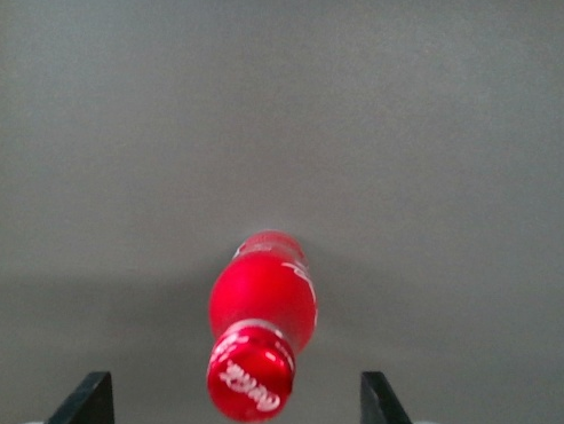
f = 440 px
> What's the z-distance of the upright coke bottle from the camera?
14.2cm.
